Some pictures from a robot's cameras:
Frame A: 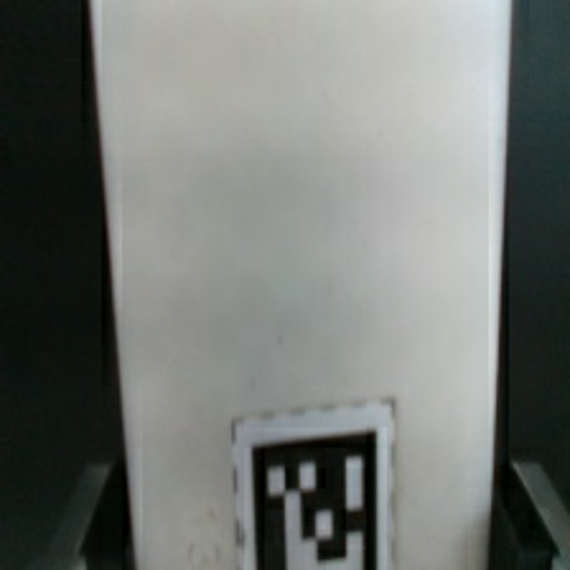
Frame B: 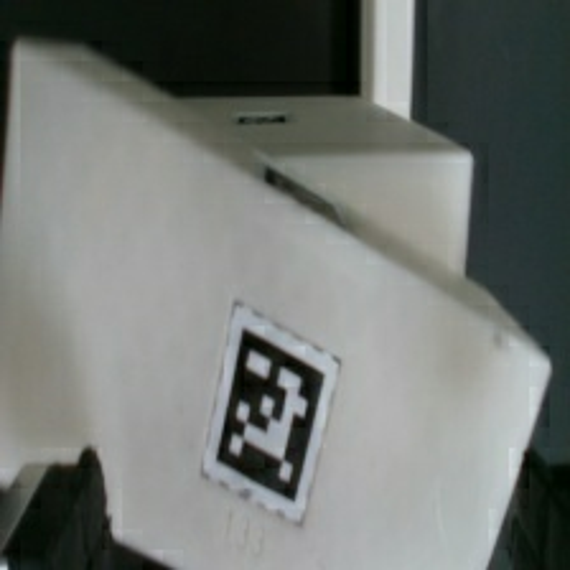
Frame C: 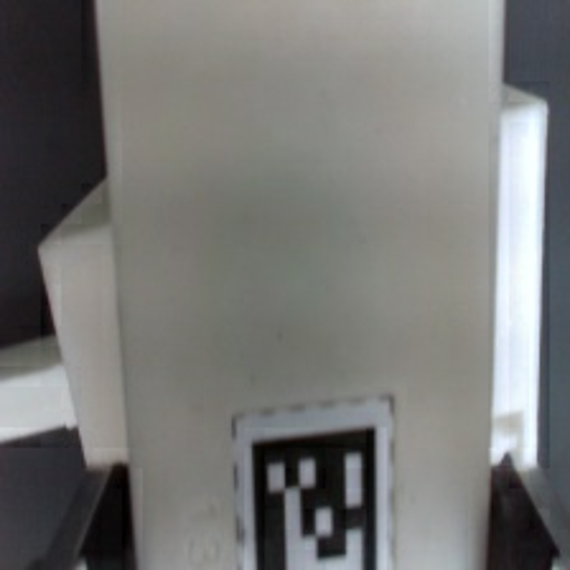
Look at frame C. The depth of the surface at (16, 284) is 24.1 centimetres.
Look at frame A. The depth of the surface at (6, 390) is 21.2 centimetres.
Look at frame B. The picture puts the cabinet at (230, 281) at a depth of 9.0 centimetres.
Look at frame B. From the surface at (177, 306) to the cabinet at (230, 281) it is 1.2 centimetres.
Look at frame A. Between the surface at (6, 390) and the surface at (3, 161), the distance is 6.7 centimetres.
